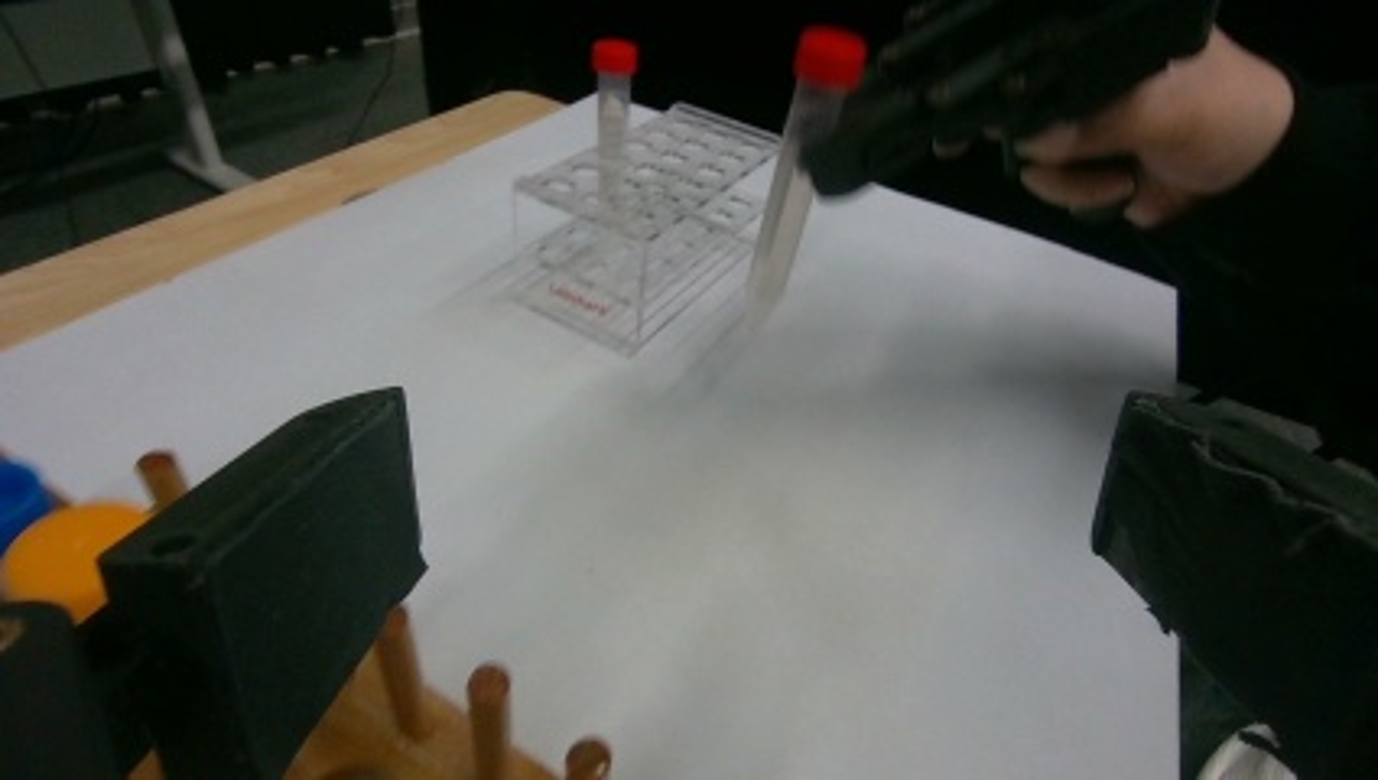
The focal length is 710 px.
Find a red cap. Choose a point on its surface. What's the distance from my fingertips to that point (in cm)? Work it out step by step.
Where the fingertips would meet: pixel (749, 438), depth ≈ 11.4 cm
Red cap: pixel (830, 56), depth ≈ 22.1 cm
Ahead = object depth − fingertip depth = 22.1 − 11.4 = 10.7 cm
Right of the fingertips ≈ 3.5 cm
Down from the fingertips ≈ -11.3 cm
Distance = √(ahead² + right² + down²) = √(10.7² + 3.5² + (-11.3)²) = 16.0 cm
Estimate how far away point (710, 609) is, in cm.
26.6
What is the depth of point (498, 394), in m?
0.34
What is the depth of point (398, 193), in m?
0.47
